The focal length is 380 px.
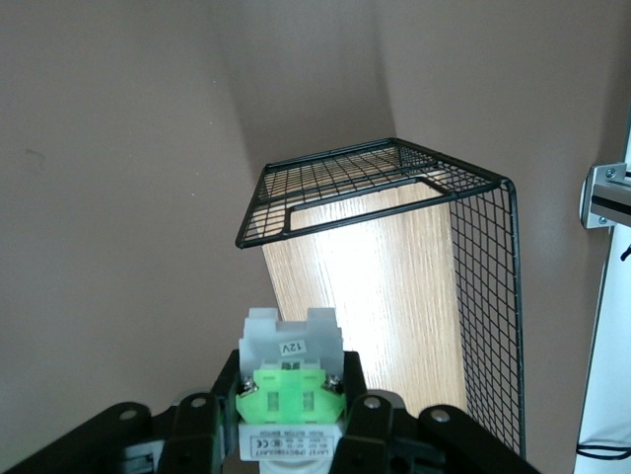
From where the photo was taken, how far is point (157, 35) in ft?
1.281

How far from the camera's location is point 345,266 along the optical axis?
1.039ft

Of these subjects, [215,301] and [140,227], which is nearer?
[140,227]

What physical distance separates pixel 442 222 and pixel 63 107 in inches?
16.08

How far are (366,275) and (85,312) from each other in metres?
0.387

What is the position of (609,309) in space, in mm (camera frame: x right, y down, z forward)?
(418, 98, 543)

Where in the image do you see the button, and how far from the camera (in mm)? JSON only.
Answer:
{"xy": [289, 380], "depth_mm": 133}

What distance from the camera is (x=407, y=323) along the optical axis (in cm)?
33.6

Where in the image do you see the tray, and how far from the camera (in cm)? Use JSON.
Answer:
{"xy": [395, 276], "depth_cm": 32.2}

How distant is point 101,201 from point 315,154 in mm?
257

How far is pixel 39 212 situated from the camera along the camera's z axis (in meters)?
0.444

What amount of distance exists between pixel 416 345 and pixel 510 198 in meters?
0.178

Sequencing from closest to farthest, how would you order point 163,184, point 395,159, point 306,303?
point 306,303 < point 395,159 < point 163,184

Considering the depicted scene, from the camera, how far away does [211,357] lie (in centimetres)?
52.7

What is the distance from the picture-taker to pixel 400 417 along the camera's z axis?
0.384 feet

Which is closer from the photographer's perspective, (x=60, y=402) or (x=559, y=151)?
(x=559, y=151)

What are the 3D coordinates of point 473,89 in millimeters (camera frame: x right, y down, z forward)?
(175, -172, 429)

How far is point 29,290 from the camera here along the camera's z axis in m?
0.475

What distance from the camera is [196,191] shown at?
448 millimetres
